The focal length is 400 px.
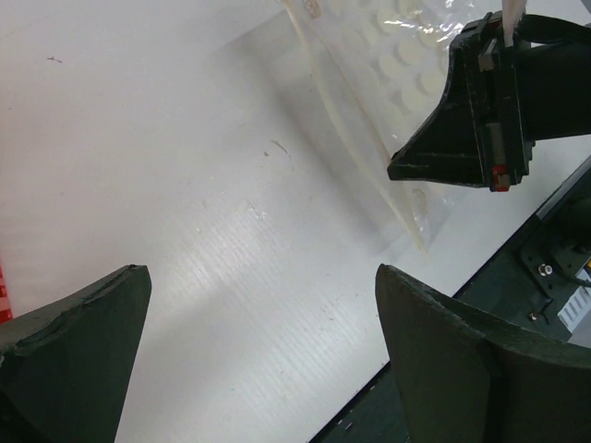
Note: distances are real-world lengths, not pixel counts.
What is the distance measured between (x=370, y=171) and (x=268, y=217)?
12.2cm

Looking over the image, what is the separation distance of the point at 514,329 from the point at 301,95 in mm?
356

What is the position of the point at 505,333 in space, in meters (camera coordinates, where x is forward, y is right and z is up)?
(0.086, 0.043, -0.023)

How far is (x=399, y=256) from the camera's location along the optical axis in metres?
0.416

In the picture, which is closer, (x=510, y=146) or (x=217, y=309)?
(x=510, y=146)

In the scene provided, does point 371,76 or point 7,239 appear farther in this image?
point 371,76

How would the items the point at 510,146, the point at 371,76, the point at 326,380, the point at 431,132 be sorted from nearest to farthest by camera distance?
1. the point at 510,146
2. the point at 431,132
3. the point at 326,380
4. the point at 371,76

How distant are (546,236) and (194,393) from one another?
0.423m

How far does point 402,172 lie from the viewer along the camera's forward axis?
0.328m

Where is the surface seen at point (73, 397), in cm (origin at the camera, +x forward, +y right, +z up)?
(8.7, -5.2, -4.1)

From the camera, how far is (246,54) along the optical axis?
0.397 m

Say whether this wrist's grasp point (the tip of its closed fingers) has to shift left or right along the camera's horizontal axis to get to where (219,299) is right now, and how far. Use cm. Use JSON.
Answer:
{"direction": "left", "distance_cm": 5.5}

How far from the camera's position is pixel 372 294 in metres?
0.400

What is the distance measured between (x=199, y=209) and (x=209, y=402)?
0.170 meters

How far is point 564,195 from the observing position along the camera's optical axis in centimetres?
50.3

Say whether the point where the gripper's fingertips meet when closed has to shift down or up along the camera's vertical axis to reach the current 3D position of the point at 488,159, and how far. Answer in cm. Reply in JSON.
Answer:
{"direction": "up", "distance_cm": 6.2}

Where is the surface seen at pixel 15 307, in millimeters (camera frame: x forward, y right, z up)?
(297, -225, -69)

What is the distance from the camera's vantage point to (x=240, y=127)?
38.3cm

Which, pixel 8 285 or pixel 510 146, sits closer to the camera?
pixel 510 146

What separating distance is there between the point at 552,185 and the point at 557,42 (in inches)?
12.35

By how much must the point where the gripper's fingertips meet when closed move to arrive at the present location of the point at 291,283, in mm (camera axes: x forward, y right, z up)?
(226, 9, -37)

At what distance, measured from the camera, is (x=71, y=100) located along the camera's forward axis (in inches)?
13.21

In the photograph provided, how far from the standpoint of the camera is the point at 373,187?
0.419 m

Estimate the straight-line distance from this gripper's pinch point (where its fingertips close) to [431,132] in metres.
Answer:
0.203

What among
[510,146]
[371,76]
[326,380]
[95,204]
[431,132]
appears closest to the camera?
[510,146]

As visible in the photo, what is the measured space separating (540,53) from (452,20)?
28.8 centimetres

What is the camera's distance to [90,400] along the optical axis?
0.096 meters
